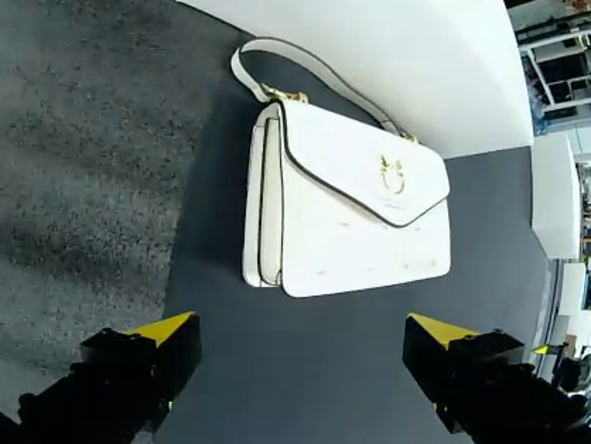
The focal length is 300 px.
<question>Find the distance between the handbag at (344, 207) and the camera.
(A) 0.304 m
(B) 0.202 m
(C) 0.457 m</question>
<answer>B</answer>
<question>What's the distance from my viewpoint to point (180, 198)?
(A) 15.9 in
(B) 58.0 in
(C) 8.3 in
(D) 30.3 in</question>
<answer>C</answer>
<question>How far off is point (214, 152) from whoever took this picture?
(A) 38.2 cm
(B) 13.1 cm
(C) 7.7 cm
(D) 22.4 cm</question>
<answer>D</answer>
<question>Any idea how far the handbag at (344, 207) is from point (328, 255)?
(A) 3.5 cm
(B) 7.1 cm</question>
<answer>A</answer>
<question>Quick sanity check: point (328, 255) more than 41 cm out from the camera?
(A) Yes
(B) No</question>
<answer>B</answer>
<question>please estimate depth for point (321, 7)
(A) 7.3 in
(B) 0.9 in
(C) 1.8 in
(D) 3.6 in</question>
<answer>A</answer>
